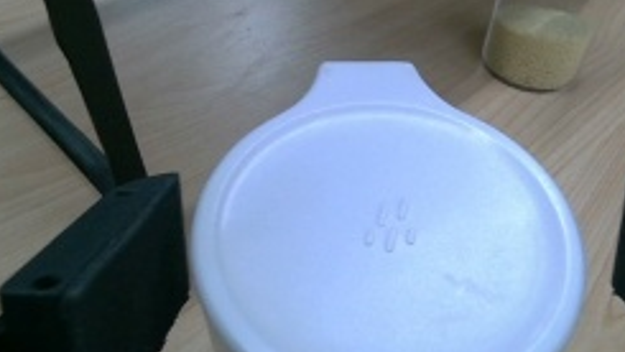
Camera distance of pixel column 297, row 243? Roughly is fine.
10 centimeters.

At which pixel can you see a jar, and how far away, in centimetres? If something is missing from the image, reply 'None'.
column 389, row 284, 10 centimeters

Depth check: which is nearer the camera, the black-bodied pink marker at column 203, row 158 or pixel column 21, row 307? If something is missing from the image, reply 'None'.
None

